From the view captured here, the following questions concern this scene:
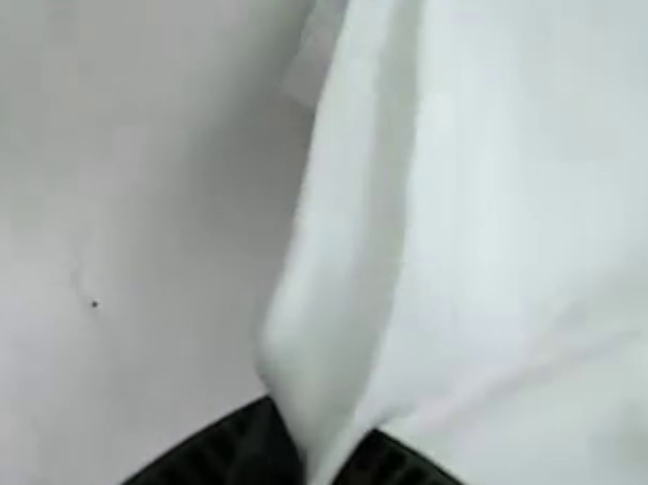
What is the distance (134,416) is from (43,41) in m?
0.099

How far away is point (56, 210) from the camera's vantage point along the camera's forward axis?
24.9 centimetres

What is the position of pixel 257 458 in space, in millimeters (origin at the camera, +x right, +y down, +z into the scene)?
(-8, 27, 118)

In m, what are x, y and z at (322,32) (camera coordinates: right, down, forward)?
(0.000, -0.052, 0.241)

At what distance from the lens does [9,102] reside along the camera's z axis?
0.245 meters

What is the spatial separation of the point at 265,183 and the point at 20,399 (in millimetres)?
87

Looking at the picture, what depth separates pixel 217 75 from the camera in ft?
0.801

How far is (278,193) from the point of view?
248 mm

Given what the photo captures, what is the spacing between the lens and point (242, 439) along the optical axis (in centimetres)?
12.3

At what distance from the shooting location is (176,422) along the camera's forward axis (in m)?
0.255

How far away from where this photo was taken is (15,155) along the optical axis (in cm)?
24.7

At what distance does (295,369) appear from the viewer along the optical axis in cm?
14.0

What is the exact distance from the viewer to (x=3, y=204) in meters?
0.249

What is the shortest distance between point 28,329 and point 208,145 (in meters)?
0.068

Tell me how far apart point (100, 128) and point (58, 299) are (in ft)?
0.151

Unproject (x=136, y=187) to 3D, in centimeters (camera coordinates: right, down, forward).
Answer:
(-4.8, -1.4, 24.8)
